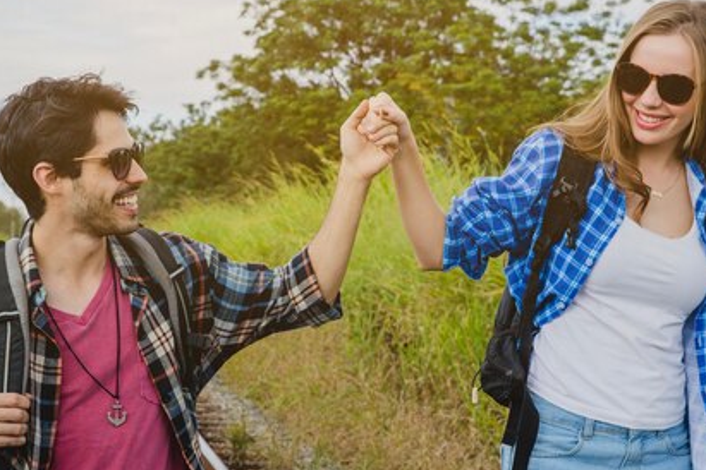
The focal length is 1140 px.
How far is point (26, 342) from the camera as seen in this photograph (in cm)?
225

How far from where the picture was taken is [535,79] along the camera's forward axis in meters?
27.0

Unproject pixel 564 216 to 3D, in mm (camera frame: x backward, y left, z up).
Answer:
(-2392, -445, 38)

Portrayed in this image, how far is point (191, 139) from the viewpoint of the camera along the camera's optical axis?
3750 centimetres

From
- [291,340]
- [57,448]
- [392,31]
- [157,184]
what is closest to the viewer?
[57,448]

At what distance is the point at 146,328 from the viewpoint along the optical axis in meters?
2.37

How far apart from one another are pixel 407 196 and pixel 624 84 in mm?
529

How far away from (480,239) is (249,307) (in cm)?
54

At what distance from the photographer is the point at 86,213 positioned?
242 centimetres

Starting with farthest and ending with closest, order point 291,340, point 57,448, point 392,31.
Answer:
1. point 392,31
2. point 291,340
3. point 57,448

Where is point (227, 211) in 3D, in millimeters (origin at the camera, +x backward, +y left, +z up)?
(-20799, 2270, 419)

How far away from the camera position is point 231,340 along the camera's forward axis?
101 inches

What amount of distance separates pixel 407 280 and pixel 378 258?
2.39ft

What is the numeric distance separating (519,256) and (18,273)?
1057 millimetres

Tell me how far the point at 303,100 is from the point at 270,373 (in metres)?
22.3

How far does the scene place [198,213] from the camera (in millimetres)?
24932

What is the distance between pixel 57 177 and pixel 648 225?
1.27 meters

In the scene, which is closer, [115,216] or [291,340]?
[115,216]

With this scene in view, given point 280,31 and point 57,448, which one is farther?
point 280,31

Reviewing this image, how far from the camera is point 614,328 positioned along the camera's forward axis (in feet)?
7.66

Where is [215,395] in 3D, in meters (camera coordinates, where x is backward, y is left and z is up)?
(-10.09, 1.21, -1.42)

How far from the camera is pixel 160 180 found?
37.8 metres

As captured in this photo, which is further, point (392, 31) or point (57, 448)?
point (392, 31)
